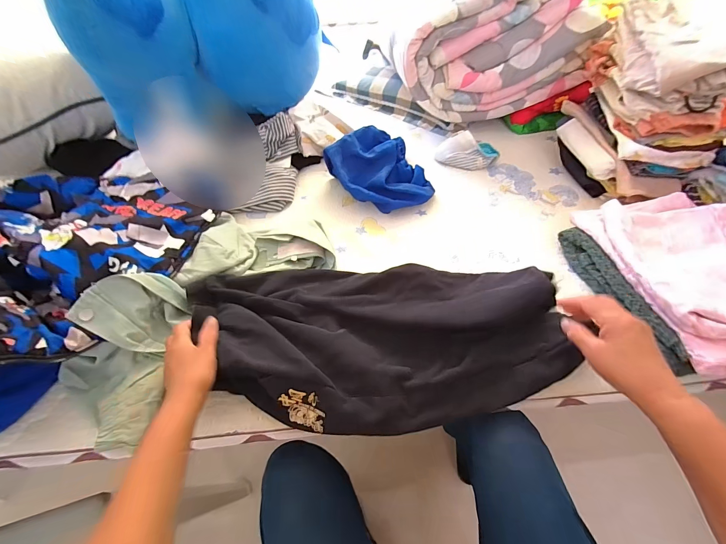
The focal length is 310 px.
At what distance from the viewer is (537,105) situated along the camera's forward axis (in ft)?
2.928

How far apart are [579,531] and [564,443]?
571 millimetres

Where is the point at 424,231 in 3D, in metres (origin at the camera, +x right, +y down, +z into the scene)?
(0.136, -0.090, 0.678)

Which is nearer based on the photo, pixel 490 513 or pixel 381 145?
pixel 490 513

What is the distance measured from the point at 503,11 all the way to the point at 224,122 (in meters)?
0.762

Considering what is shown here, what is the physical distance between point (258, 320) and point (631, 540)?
994mm

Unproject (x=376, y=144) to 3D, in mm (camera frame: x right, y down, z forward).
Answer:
(32, -299, 723)

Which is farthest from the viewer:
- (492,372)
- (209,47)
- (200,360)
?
(209,47)

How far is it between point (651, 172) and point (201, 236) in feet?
3.080

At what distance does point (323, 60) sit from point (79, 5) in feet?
2.827

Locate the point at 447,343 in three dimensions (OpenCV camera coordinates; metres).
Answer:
(0.131, 0.111, 0.482)

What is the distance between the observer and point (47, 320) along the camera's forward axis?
451 millimetres

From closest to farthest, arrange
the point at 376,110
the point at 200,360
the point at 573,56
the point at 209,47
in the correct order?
the point at 200,360, the point at 209,47, the point at 573,56, the point at 376,110

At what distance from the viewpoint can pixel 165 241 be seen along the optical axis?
57.4 cm

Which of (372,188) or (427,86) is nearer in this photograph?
(372,188)

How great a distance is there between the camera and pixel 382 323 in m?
0.507

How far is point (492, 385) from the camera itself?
1.482 ft

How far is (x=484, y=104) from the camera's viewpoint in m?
0.880

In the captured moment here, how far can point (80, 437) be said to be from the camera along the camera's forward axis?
46.1 cm

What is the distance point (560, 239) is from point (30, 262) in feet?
3.012

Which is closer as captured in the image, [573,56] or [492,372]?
[492,372]

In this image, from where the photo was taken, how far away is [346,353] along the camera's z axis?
17.73 inches

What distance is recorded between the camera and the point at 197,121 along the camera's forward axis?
0.778 meters
